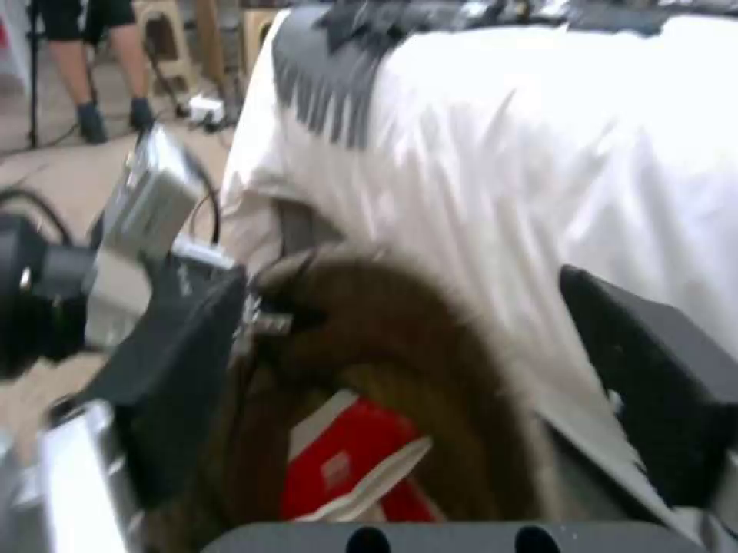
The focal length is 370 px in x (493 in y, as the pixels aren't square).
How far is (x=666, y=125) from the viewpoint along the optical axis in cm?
32.6

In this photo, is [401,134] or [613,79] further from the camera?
[401,134]

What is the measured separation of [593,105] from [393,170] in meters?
0.29

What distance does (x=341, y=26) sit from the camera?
2.301ft

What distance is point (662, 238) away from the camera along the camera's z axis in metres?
0.32

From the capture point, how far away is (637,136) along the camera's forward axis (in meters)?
0.34

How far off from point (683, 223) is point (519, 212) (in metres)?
0.15

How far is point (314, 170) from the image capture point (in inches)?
31.18

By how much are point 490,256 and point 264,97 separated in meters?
0.68

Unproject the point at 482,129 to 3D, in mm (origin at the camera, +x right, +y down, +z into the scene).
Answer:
(138, -136, 459)

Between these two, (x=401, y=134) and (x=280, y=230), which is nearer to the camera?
(x=401, y=134)

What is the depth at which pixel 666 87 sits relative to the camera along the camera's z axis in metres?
0.35

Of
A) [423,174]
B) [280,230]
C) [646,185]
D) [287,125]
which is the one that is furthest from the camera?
[280,230]

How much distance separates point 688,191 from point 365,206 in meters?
0.46

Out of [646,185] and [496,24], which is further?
[496,24]

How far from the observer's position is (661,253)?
0.32m

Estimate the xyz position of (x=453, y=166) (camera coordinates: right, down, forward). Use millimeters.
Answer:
(110, -110, 496)

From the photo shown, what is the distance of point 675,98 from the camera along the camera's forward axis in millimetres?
335

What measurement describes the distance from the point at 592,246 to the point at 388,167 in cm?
32.8

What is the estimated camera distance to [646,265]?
1.067 feet

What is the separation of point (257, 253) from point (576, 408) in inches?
35.97

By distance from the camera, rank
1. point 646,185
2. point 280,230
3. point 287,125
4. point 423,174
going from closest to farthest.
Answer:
point 646,185 < point 423,174 < point 287,125 < point 280,230

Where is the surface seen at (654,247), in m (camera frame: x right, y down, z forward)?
(0.248, -0.019, 0.322)
